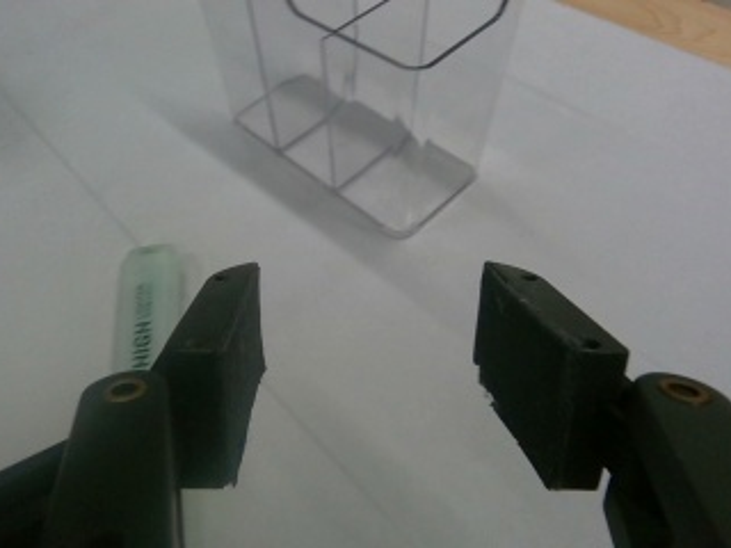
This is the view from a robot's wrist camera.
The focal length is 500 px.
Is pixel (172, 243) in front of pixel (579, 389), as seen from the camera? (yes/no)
no

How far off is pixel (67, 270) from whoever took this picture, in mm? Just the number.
216

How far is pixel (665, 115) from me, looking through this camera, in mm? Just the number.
266

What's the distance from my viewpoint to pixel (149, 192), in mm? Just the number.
241

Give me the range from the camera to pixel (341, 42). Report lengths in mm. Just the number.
165

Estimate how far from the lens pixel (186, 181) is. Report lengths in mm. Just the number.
245

